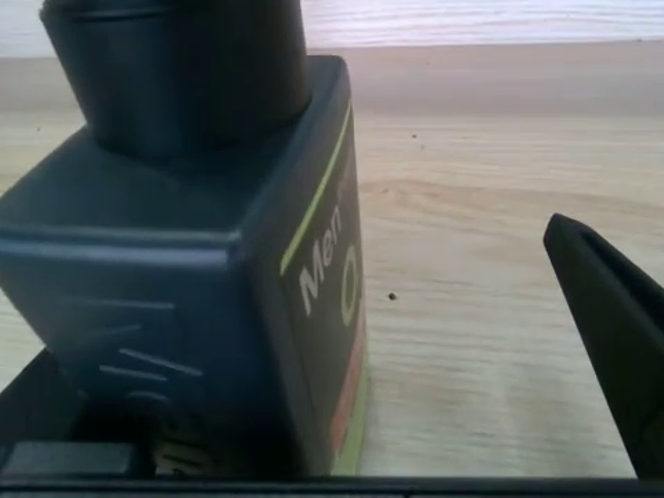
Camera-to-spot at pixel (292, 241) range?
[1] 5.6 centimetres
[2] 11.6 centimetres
1

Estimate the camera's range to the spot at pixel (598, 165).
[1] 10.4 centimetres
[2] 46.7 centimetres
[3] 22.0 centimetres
3

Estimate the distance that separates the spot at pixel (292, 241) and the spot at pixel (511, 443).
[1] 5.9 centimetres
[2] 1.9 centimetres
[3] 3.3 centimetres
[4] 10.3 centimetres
4

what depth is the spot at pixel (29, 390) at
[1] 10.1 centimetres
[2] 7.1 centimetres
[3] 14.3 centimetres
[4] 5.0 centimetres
2

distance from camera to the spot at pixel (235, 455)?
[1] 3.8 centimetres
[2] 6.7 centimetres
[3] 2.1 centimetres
2

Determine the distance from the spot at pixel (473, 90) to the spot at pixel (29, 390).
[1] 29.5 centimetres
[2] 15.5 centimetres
1

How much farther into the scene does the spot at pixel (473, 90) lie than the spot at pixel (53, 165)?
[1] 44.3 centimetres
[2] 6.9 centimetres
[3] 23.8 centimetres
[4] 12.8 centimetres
3

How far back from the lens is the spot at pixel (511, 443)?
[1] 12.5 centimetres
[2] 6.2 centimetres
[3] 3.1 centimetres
1

